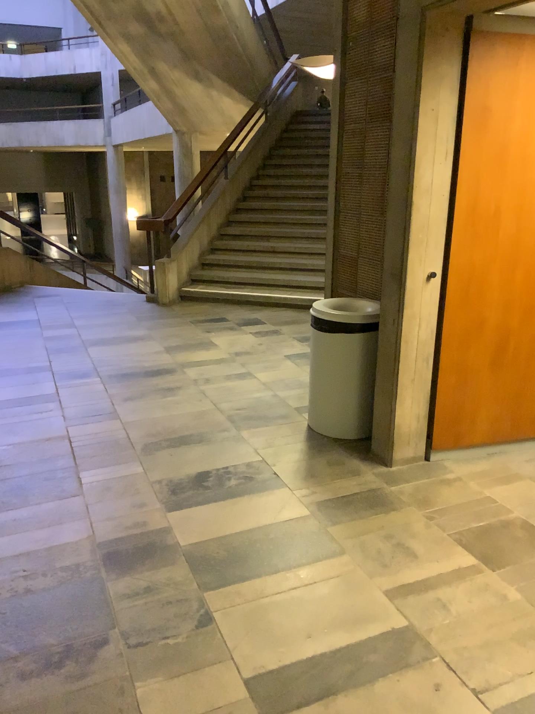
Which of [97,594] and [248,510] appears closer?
[97,594]

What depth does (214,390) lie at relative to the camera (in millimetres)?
4035

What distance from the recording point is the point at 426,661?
1.83 meters

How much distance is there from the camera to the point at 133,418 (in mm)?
3566

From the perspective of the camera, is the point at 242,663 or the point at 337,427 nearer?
the point at 242,663

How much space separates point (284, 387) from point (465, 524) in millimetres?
1821

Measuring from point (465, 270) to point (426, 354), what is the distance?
0.44m

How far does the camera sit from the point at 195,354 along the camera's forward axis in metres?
4.79

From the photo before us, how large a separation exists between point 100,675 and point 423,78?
258 cm

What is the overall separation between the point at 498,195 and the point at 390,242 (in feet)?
1.82

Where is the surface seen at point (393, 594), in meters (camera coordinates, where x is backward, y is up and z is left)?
(-2.11, -0.88, -0.45)

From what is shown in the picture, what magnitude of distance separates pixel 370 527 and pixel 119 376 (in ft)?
7.77

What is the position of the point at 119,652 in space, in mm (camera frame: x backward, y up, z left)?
(-1843, -946, 457)

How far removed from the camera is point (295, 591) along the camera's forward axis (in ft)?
6.96

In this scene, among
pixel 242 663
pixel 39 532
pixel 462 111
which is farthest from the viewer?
pixel 462 111

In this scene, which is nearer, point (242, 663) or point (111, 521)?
point (242, 663)

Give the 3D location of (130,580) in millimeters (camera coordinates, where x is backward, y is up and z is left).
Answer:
(-2164, -845, 496)

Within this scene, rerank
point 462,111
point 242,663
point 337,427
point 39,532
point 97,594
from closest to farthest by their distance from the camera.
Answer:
point 242,663 < point 97,594 < point 39,532 < point 462,111 < point 337,427

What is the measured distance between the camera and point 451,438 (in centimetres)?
312

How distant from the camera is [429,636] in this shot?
6.33ft

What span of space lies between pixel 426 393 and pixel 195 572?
4.84 feet

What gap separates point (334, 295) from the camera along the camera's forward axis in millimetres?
4176

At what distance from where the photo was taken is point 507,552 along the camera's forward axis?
2.34m
